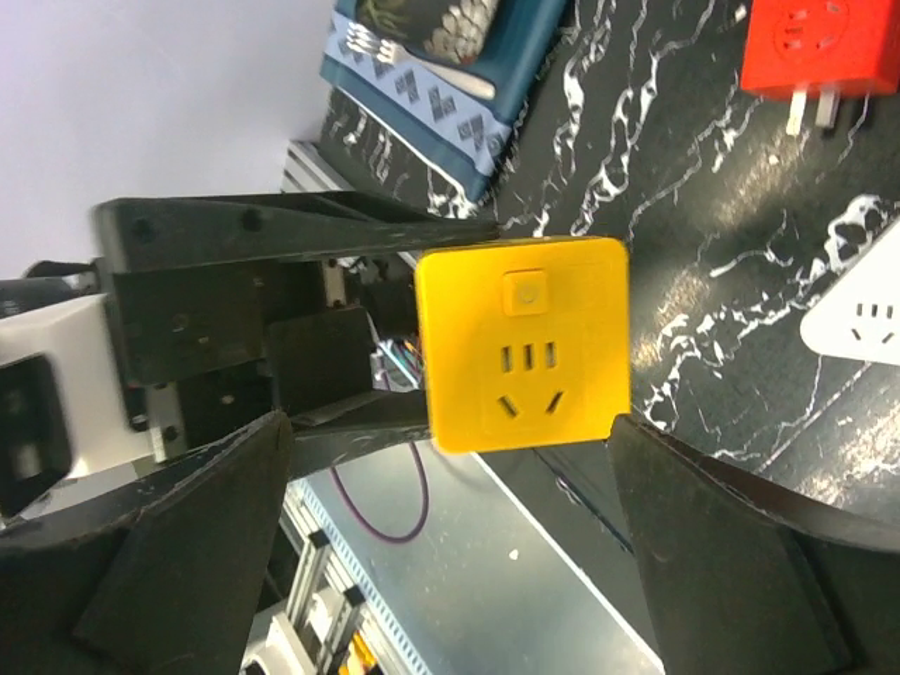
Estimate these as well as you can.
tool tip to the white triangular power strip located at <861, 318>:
25.6 centimetres
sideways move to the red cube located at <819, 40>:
Right: 17.4 centimetres
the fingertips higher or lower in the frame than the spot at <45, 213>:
Lower
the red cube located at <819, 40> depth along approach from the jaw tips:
19.2 centimetres
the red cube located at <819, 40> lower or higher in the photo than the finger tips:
Higher
